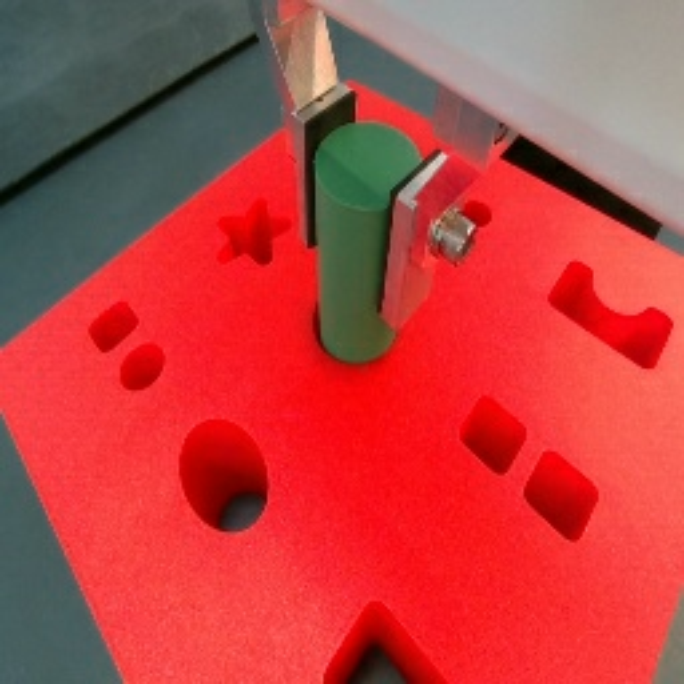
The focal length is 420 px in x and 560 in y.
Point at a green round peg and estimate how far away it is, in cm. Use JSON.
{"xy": [356, 247], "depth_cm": 12.3}
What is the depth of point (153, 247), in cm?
20.1
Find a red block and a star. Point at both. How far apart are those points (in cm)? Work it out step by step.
Red block: pixel (319, 549), depth ≈ 12.9 cm
Star: pixel (249, 233), depth ≈ 21.4 cm
Difference in the image plane ≈ 9.8 cm
Depth difference = 21.4 − 12.9 = 8.5 cm
Distance = √(difference in the image plane² + depth difference²) = √(9.8² + 8.5²) = 13.0 cm
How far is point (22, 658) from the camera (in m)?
0.165
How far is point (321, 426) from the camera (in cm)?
14.9
